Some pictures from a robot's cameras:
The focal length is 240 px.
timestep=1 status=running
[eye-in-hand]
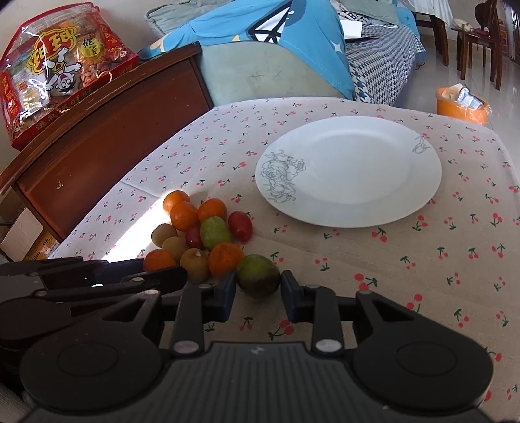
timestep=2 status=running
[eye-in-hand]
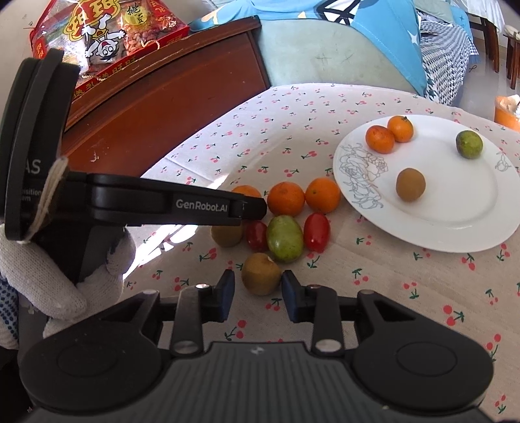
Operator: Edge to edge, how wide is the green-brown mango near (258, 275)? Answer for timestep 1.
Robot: 3.2 centimeters
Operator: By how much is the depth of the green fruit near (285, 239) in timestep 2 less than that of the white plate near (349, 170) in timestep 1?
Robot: 7.0 centimeters
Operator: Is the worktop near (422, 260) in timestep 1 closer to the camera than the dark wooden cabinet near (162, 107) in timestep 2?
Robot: Yes
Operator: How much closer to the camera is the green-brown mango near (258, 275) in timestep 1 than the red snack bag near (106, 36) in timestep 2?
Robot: 19.3 centimeters
